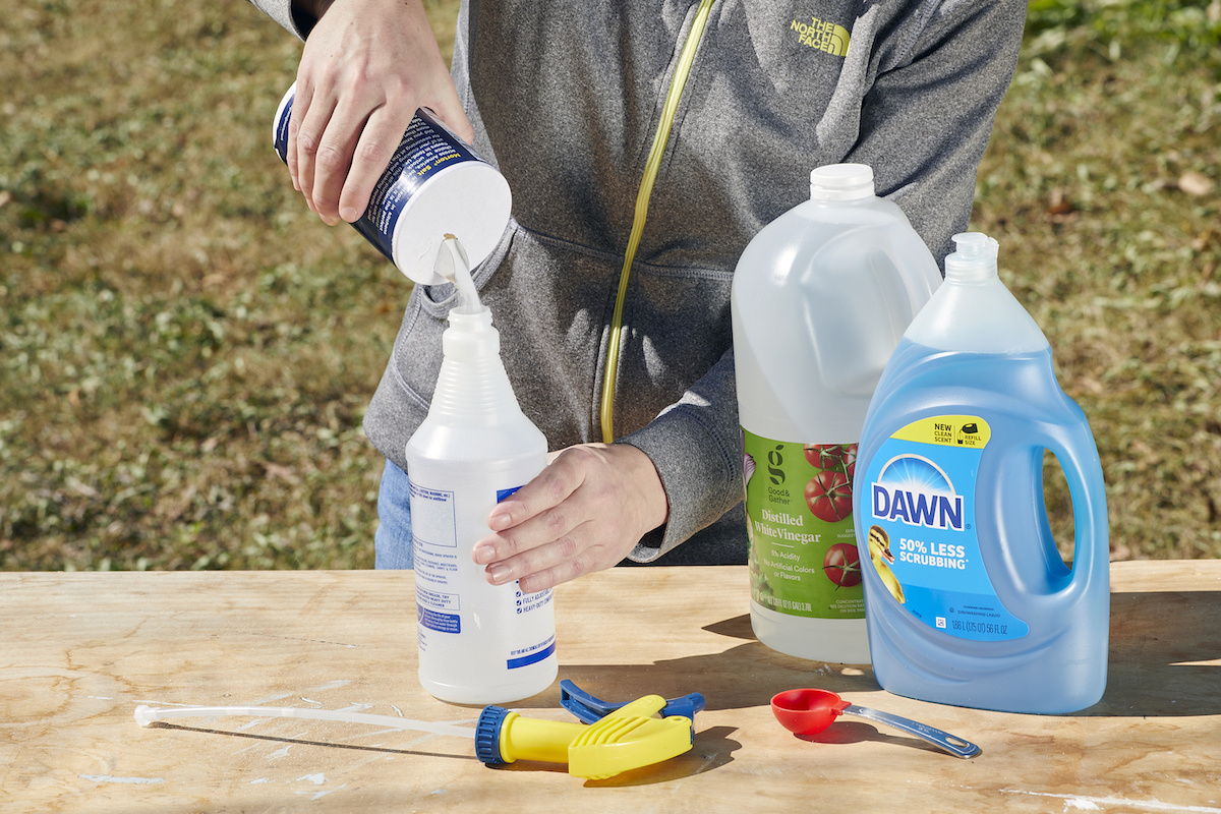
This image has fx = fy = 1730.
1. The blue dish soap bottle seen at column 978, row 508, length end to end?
Approximately 0.271 metres
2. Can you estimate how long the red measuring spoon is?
Approximately 0.122 metres
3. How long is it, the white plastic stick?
Approximately 0.200 metres
